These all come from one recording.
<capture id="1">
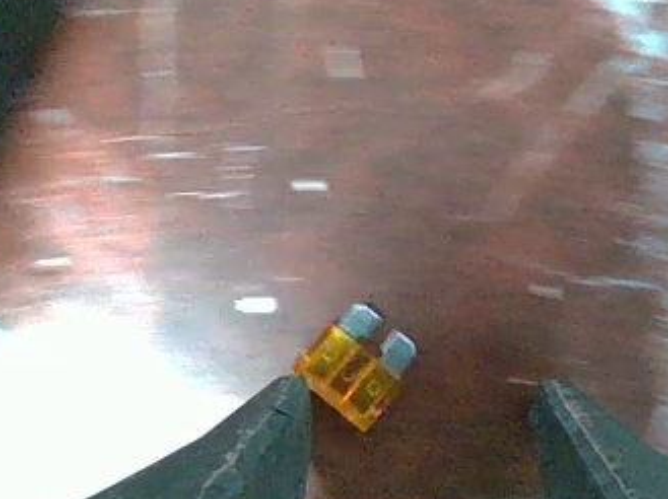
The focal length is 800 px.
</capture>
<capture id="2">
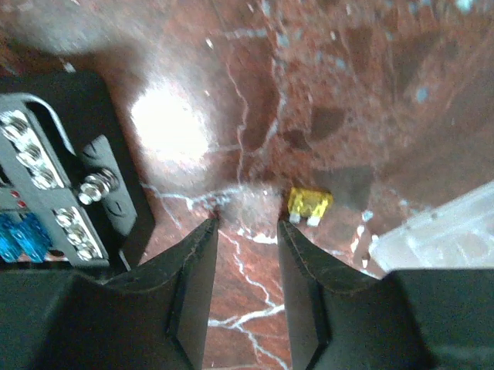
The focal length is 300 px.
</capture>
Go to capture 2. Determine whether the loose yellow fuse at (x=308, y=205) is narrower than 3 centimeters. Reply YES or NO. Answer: YES
